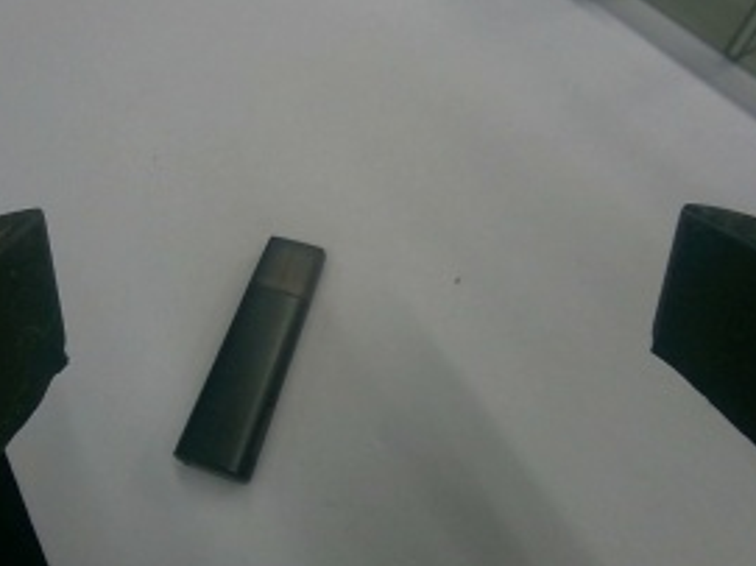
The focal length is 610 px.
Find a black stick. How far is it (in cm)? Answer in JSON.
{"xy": [255, 355], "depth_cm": 14.6}
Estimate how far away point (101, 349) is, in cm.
15.7
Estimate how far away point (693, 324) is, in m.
0.084
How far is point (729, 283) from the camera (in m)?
0.078
